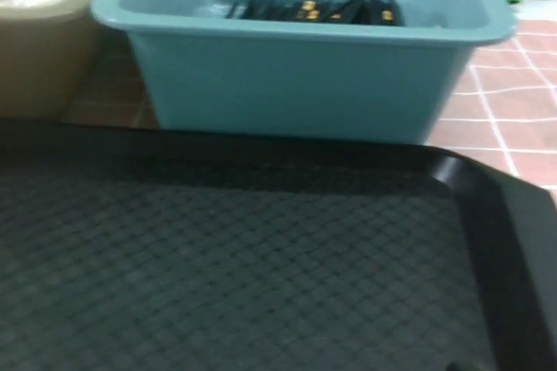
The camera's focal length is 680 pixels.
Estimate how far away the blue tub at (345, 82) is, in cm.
36.6
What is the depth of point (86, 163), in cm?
41.1
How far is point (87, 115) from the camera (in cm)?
45.5
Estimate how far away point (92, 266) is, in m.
0.341
